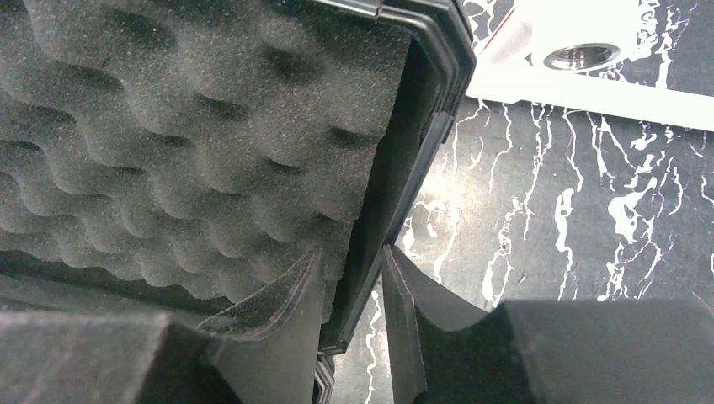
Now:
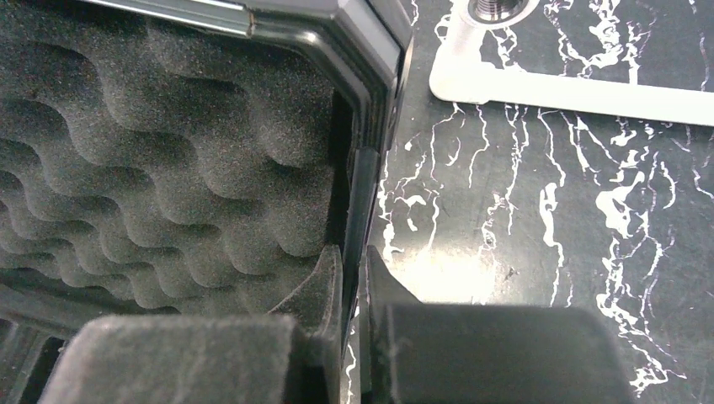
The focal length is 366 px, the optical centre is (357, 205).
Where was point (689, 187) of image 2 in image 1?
[695, 193]
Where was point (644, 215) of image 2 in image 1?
[650, 221]
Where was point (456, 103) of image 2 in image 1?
[482, 100]
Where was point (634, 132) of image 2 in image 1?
[654, 135]
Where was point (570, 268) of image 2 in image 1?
[577, 272]
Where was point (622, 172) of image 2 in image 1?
[637, 178]
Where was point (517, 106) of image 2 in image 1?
[544, 104]
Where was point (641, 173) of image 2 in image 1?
[654, 179]
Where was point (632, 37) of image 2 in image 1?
[670, 25]
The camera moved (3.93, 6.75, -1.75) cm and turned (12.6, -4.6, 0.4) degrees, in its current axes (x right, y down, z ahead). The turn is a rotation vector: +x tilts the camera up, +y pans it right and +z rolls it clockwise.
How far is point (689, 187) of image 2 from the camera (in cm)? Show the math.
Match in image 1: (695, 193)
Lens distortion: small
Without the rotation = (695, 193) rotated by (-12.6, 4.6, -0.4) degrees = (761, 274)
Shift in y = 274 − 187 = 87 px
Pixels from centre = 274 − 205 = 69 px
Depth = (focal length × move down − pixels from centre × move ahead) ÷ shift = (366 × 6.75 − 69 × (-1.75)) ÷ 87 = (2470.5 − (-120.75)) ÷ 87 = 2591.25 ÷ 87 = 29.8 cm
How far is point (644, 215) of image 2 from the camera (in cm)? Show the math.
Match in image 1: (650, 221)
Lens distortion: small
Without the rotation = (650, 221) rotated by (-12.6, 4.6, -0.4) degrees = (714, 306)
Shift in y = 306 − 215 = 91 px
Pixels from centre = 306 − 205 = 101 px
Depth = (focal length × move down − pixels from centre × move ahead) ÷ shift = (366 × 6.75 − 101 × (-1.75)) ÷ 91 = (2470.5 − (-176.75)) ÷ 91 = 2647.25 ÷ 91 = 29.1 cm
